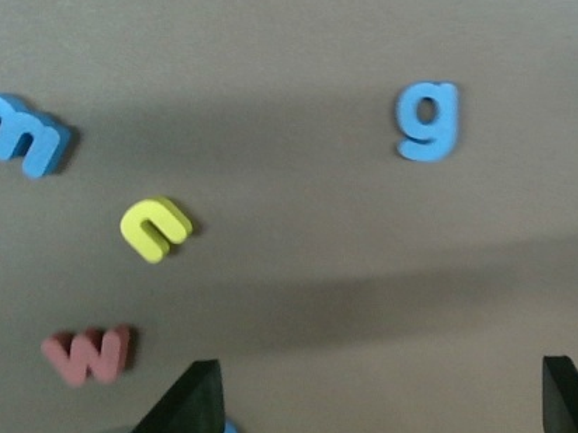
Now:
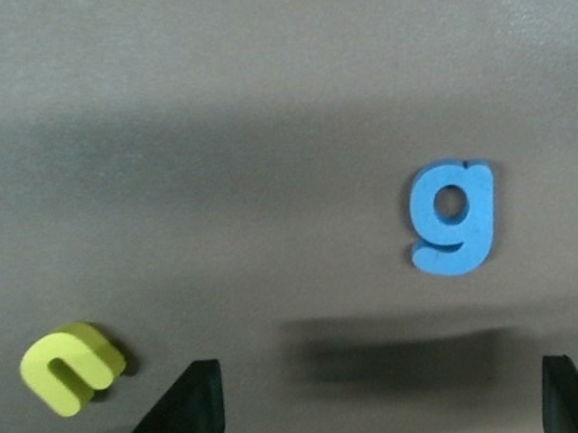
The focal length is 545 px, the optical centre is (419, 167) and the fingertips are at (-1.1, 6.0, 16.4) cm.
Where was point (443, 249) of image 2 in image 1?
[422, 142]
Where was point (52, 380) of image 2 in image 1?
[142, 234]
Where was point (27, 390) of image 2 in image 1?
[124, 241]
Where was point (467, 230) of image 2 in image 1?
[439, 129]
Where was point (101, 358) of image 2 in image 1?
[178, 219]
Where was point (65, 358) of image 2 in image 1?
[152, 218]
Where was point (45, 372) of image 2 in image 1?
[138, 228]
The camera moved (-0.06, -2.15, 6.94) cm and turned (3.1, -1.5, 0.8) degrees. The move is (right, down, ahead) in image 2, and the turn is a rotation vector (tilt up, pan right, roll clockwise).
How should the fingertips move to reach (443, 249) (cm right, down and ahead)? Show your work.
In image 1: (422, 142)
Lens distortion: small
With the camera's turn undone = (422, 142) rotated by (-3.1, 1.5, -0.8) degrees = (436, 171)
Shift in y = 171 − 249 = -78 px
Pixels from centre = 171 − 167 = 4 px
Depth = (focal length × move down − pixels from centre × move ahead) ÷ shift = (545 × (-2.15) − 4 × 6.94) ÷ (-78) = (-1171.75 − 27.76) ÷ (-78) = -1199.51 ÷ (-78) = 15.4 cm
Right of the camera = (x − centre x) × depth ÷ focal length = (443 − 419) × 15.4 ÷ 545 = 0.7 cm
Down from the camera = (y − centre y) × depth ÷ focal length = (249 − 167) × 15.4 ÷ 545 = 2.3 cm
From the fingertips = (right, down, depth) − fingertips = (0.7, 2.3, 15.4) − (-1.1, 6.0, 16.4) = (1.8, -3.7, -1.0) cm
Between the fingers? no
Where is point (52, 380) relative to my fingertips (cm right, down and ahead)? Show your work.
In image 1: (142, 234)
Lens distortion: small
With the camera's turn undone = (142, 234) rotated by (-3.1, 1.5, -0.8) degrees = (159, 267)
Shift in y = 267 − 380 = -113 px
Pixels from centre = 267 − 167 = 100 px
Depth = (focal length × move down − pixels from centre × move ahead) ÷ shift = (545 × (-2.15) − 100 × 6.94) ÷ (-113) = (-1171.75 − 694) ÷ (-113) = -1865.75 ÷ (-113) = 16.5 cm
Right of the camera ≈ -11.3 cm
Down from the camera ≈ 6.5 cm
From the fingertips = (right, down, depth) − fingertips = (-11.3, 6.5, 16.5) − (-1.1, 6.0, 16.4) = (-10.2, 0.5, 0.1) cm
Between the fingers? no
